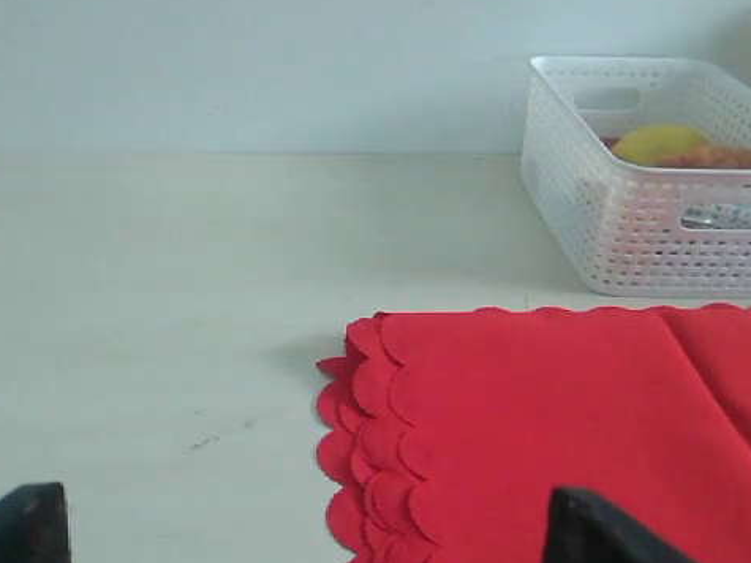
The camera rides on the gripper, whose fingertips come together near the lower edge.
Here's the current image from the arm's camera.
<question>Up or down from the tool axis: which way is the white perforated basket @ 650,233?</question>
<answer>down</answer>
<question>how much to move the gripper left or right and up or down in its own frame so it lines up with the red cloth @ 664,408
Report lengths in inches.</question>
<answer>right: 6.5, then down: 3.5</answer>
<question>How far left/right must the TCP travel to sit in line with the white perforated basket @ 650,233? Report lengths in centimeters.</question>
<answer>right: 19.1</answer>
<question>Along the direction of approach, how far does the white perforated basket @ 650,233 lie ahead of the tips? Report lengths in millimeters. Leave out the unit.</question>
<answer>328</answer>
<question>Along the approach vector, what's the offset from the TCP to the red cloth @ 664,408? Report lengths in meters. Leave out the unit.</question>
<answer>0.230</answer>
